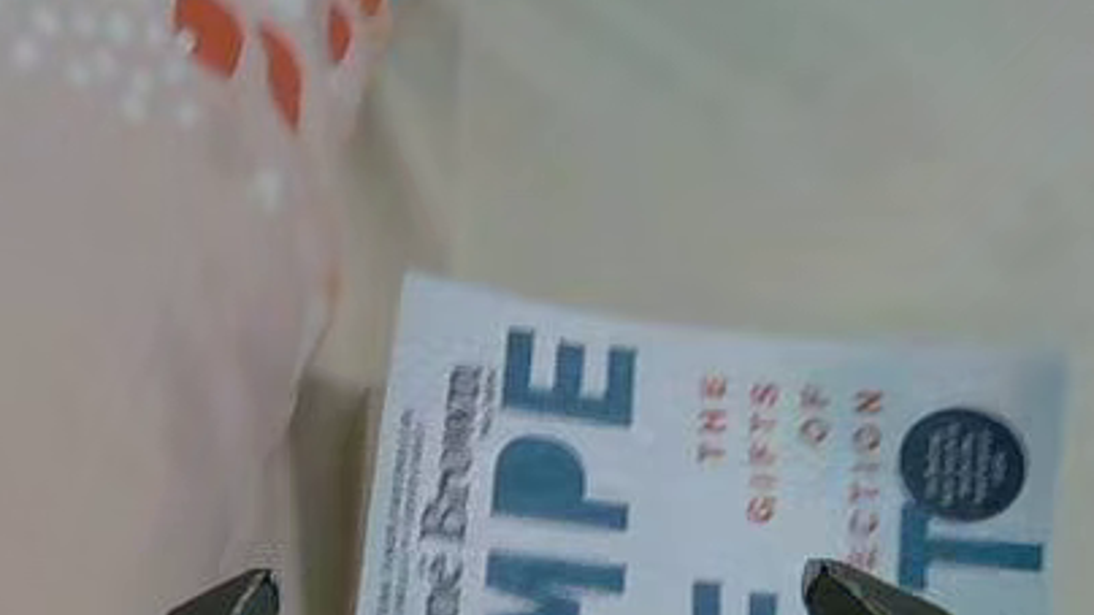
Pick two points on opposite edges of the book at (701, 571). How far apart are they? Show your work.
Actual span: about 19.0 cm
Endpoints: (363, 536), (1047, 607)
Span in the image = sqrt((1047 - 363)^2 + (607 - 536)^2) = 688 px
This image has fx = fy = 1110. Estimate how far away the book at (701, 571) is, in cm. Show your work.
Depth = focal length * actual span / span in the image = 1110 * 19.0 / 688 = 30.7 cm
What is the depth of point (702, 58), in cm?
54.6
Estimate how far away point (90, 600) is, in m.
0.205
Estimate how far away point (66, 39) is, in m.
0.246
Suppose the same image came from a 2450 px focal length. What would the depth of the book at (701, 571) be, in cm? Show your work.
Depth = focal length * actual span / span in the image = 2450 * 19.0 / 688 = 67.7 cm
